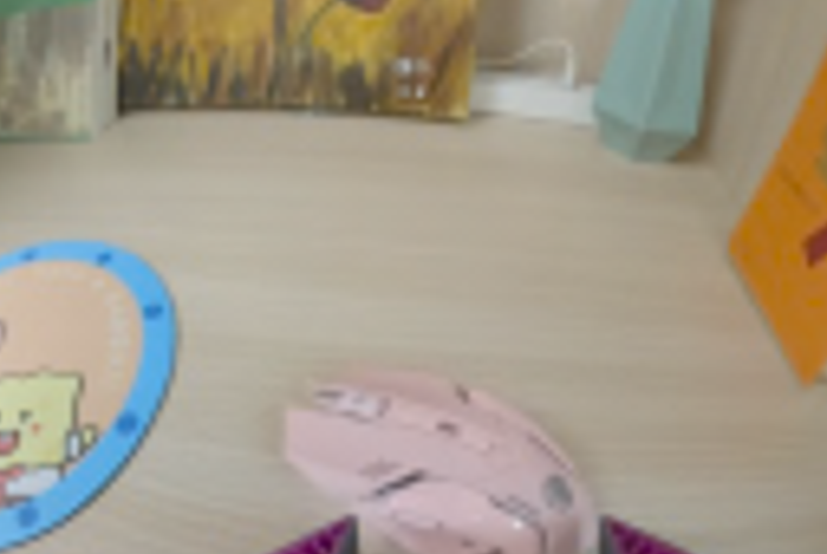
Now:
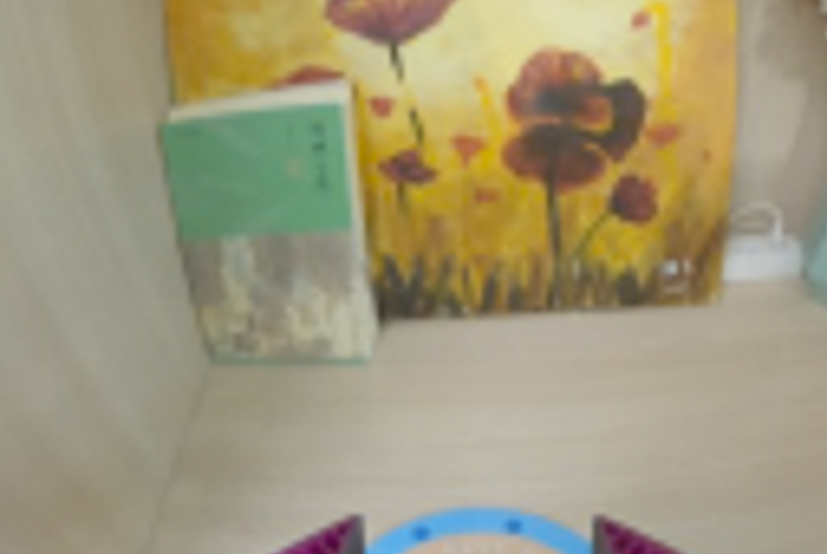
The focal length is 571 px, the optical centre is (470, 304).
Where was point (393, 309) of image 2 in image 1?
[131, 95]
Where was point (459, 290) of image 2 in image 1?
[186, 74]
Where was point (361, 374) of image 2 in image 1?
[83, 149]
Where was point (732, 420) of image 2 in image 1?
[418, 211]
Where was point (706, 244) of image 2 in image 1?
[449, 43]
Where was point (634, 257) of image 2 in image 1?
[362, 48]
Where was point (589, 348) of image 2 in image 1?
[292, 138]
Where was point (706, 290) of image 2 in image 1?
[450, 100]
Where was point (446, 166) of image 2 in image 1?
out of view
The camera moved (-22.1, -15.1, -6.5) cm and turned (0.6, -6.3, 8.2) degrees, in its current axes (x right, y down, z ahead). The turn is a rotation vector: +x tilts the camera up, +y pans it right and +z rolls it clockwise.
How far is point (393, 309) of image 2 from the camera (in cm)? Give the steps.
In image 1: (131, 95)
Lens distortion: too large to triangulate
Estimated depth ≈ 54.6 cm
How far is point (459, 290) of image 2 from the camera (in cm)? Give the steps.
In image 1: (186, 74)
Lens distortion: too large to triangulate
Estimated depth ≈ 53.4 cm
